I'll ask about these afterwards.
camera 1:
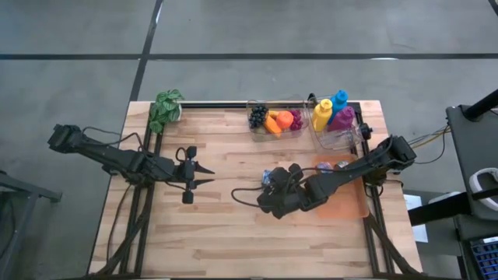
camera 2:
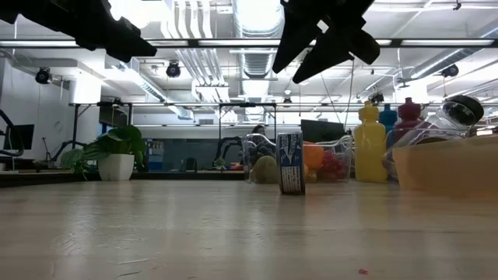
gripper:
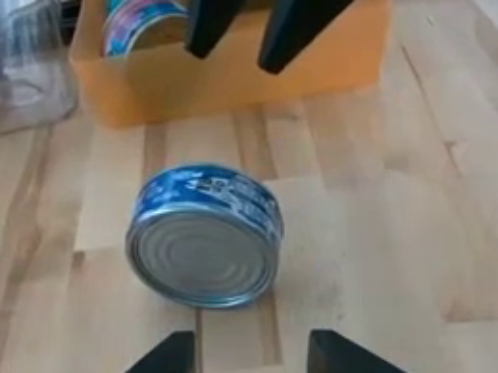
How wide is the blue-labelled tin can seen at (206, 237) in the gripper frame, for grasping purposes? About 0.082 metres
